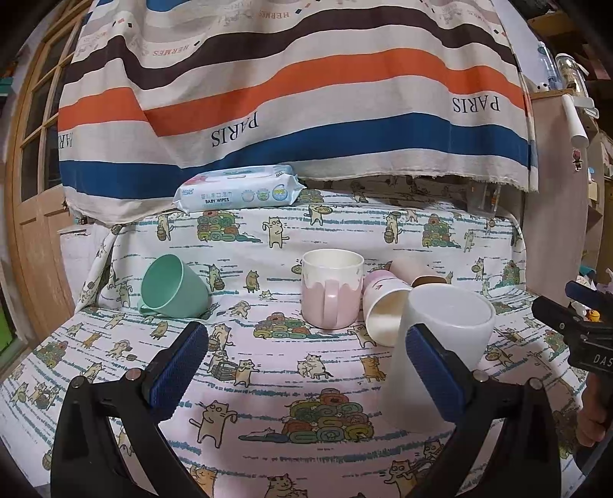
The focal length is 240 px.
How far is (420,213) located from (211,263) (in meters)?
0.376

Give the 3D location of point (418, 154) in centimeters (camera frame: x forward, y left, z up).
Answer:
(33.1, -18.6, 16.6)

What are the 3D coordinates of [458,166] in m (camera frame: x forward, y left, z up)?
(0.392, -0.319, 0.186)

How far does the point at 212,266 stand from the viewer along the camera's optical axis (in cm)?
37.8

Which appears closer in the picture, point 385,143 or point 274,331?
point 274,331

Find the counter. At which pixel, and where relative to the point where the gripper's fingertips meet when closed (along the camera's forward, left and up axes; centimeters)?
(268, 383), offset (7.9, 3.6, -9.3)

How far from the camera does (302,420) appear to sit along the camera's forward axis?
0.167 metres

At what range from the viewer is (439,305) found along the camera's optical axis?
14.4cm

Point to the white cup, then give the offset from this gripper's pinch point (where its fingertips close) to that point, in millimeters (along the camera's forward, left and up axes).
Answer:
(463, 331), offset (-13, -98, -12)

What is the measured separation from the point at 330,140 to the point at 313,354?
350mm

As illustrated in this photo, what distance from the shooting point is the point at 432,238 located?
1.294 feet

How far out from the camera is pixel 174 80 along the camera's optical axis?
0.290 metres

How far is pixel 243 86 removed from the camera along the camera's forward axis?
36.4 centimetres

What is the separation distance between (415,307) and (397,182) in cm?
46.0

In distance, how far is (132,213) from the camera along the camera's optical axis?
1.088 feet

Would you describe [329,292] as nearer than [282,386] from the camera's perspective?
No

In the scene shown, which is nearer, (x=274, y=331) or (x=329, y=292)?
(x=329, y=292)

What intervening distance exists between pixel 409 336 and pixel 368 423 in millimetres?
115

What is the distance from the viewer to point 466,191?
1.416ft

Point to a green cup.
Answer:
(174,285)
